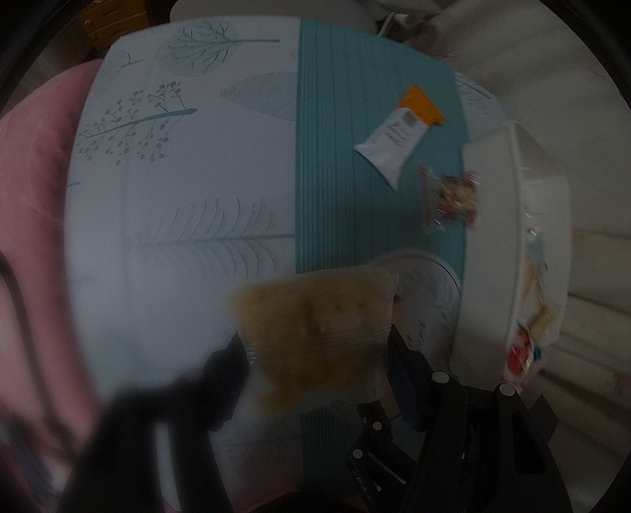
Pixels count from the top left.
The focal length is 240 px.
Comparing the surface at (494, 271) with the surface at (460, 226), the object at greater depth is the surface at (460, 226).
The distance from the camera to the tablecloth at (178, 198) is 16 centimetres.
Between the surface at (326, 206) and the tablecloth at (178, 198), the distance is 12 centimetres.
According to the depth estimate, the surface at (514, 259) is 17 centimetres from the camera.
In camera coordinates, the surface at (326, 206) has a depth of 20 centimetres.
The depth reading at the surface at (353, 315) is 10 centimetres.
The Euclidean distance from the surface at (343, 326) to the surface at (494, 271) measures 21 centimetres.
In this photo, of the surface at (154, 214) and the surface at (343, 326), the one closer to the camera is the surface at (343, 326).
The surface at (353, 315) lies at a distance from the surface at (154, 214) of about 17 centimetres.
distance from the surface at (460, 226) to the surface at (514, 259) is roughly 8 centimetres
